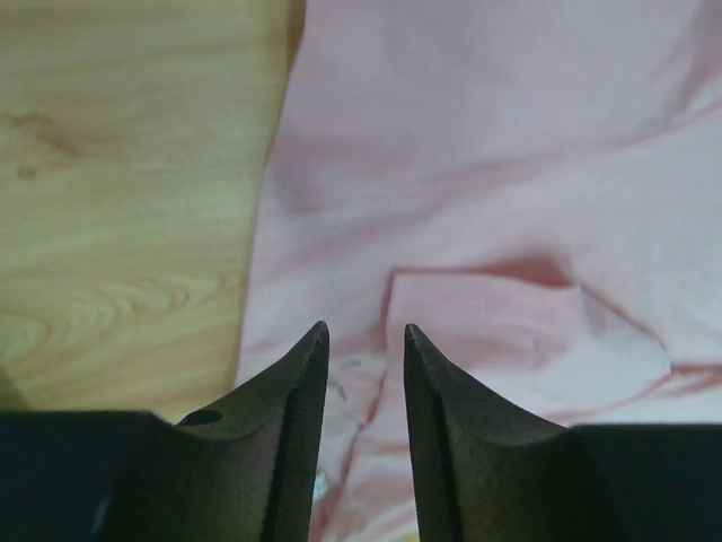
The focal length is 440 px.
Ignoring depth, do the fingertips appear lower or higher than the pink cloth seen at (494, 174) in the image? The fingertips are lower in the image.
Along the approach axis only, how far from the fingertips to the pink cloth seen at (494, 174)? 9.0 centimetres forward.
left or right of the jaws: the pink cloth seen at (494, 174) Pretty sure it's right.
